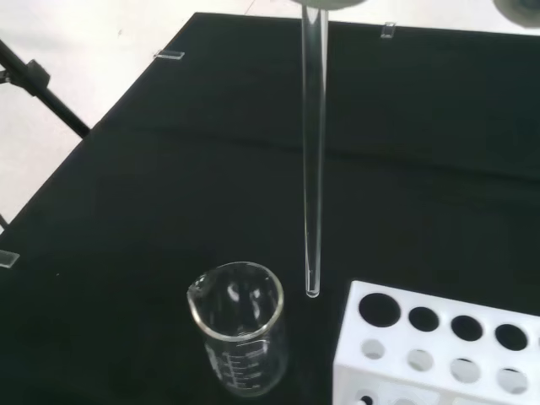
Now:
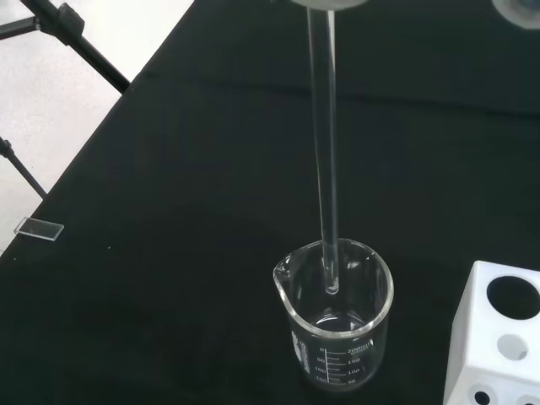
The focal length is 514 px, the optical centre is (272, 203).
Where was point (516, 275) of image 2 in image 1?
[384, 292]
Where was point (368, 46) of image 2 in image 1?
[302, 104]
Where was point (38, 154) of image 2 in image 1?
[9, 196]
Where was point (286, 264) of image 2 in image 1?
[200, 283]
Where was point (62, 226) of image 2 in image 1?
[17, 255]
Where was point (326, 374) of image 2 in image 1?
[233, 378]
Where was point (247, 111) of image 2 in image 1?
[192, 157]
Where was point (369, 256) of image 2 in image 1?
[267, 276]
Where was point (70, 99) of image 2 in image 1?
[44, 144]
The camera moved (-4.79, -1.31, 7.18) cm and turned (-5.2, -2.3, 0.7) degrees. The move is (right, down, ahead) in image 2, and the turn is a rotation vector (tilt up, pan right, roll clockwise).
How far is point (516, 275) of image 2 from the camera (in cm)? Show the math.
In image 1: (384, 292)
Lens distortion: small
Without the rotation = (384, 292) rotated by (5.2, 2.3, -0.7) degrees = (405, 244)
Parallax in x = 405 - 516 = -111 px
Pixels from centre = 405 - 272 = 133 px
Depth = (focal length * move right - pixels from centre * move ahead) / parallax = (514 * (-4.79) - 133 * 7.18) / (-111) = (-2462.06 - 954.94) / (-111) = -3417 / (-111) = 30.8 cm
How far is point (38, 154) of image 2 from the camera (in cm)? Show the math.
In image 1: (9, 196)
Lens distortion: small
Without the rotation = (9, 196) rotated by (5.2, 2.3, -0.7) degrees = (33, 153)
Parallax in x = 33 - 38 = -5 px, too small to triangulate
Depth by eye ~ 174.4 cm
